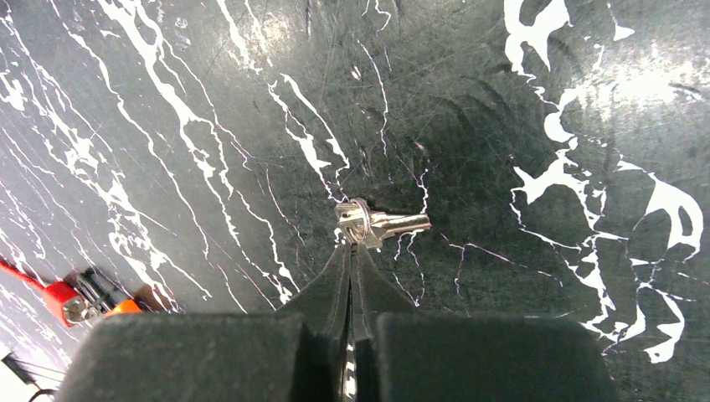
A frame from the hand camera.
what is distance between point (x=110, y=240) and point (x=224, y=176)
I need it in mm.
About 148 mm
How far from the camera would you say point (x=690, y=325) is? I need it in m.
About 0.127 m
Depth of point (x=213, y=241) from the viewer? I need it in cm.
About 21.4 cm
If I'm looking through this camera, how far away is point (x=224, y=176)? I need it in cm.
About 18.2 cm
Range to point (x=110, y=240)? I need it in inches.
About 10.5 in
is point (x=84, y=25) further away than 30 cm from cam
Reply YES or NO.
NO
